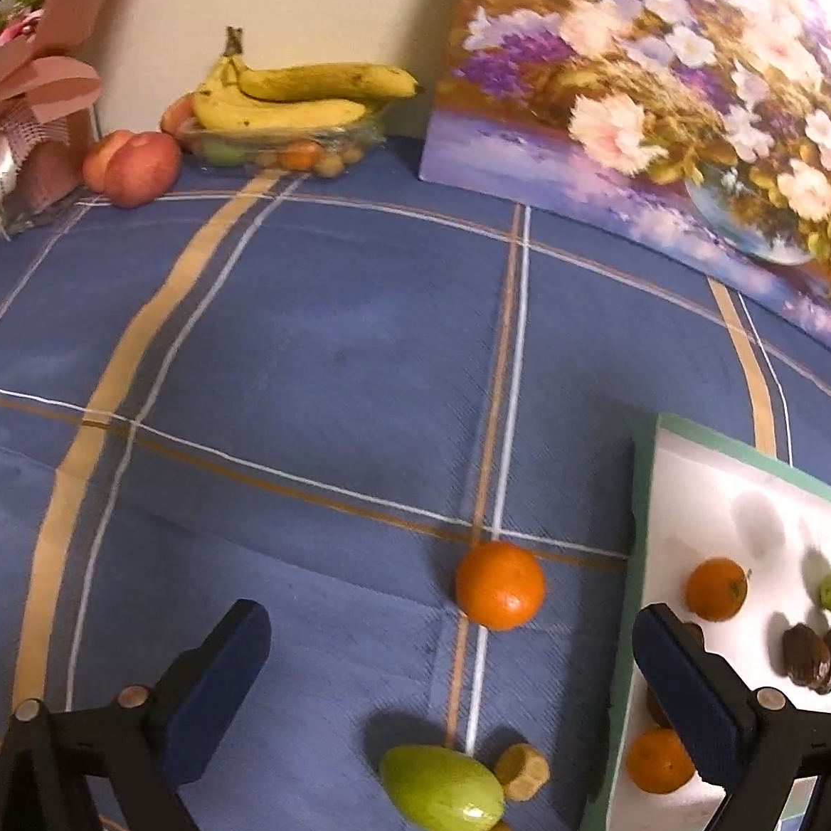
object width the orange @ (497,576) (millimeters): 37
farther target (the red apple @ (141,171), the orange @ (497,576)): red apple
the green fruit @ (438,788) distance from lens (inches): 5.1
